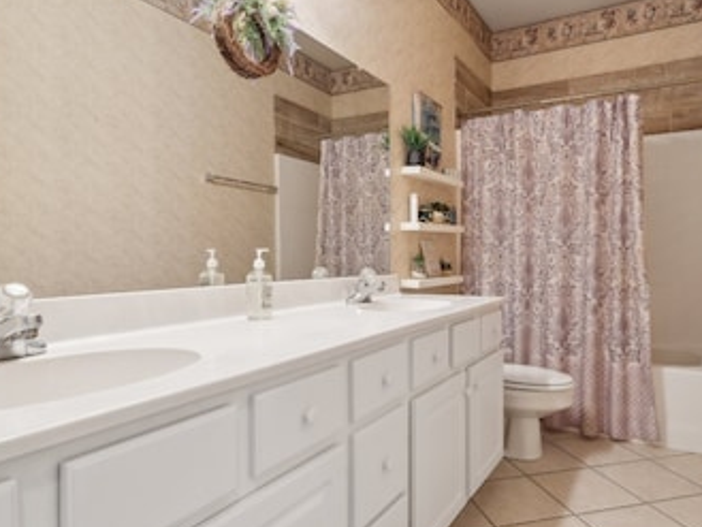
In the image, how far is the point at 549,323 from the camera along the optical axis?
254cm

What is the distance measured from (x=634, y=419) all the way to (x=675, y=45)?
7.24 ft

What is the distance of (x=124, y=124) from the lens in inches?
45.9

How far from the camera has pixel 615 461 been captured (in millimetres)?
2191

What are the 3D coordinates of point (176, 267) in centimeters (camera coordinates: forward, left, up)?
(128, 44, -1)

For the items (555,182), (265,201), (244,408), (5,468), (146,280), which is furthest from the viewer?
(555,182)

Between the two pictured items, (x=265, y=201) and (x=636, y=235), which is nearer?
(x=265, y=201)

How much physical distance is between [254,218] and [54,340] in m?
0.64

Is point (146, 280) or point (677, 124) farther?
point (677, 124)

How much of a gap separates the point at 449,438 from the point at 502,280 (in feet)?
4.50

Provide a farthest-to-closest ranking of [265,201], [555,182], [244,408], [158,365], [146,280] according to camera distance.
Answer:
[555,182] → [265,201] → [146,280] → [158,365] → [244,408]

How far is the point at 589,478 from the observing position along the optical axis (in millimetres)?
2036

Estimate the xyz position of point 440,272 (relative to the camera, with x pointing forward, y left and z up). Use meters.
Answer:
(2.56, -0.49, -0.04)

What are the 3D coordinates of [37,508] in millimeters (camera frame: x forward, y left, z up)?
(536, 323, -255)

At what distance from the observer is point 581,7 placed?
2989 millimetres

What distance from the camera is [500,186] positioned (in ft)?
8.81

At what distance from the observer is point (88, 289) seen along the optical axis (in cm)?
110

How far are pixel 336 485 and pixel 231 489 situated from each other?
30 cm

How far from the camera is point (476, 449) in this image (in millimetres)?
1712

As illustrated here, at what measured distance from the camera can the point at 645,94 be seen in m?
2.95

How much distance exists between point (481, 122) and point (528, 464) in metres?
1.79

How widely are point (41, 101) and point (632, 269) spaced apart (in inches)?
97.3

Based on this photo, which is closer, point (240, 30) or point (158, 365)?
point (158, 365)
